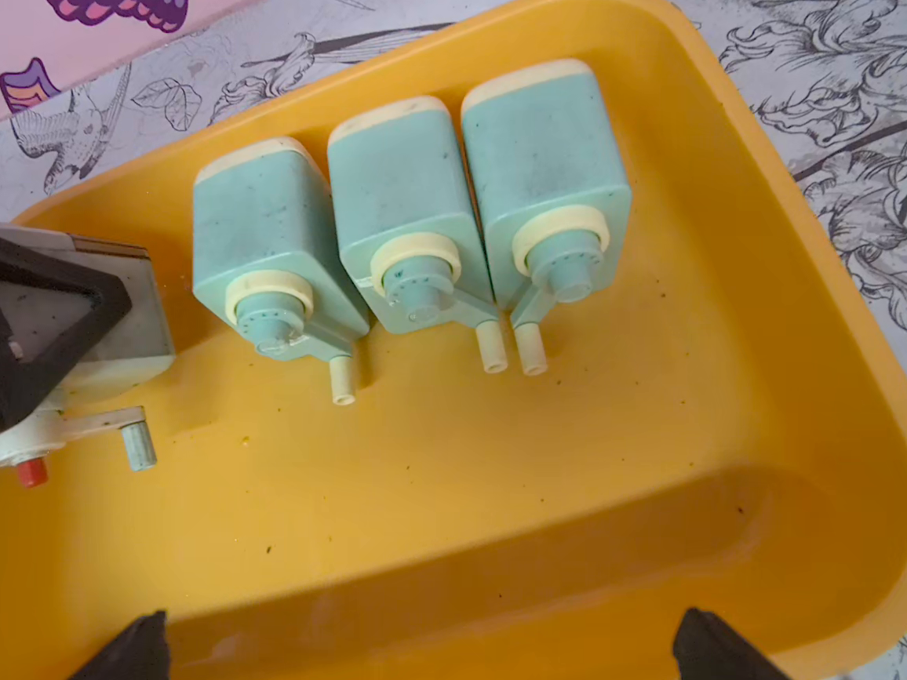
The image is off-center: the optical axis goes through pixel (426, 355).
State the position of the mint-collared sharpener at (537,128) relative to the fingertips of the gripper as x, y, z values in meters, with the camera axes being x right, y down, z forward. (0.042, -0.126, 0.099)
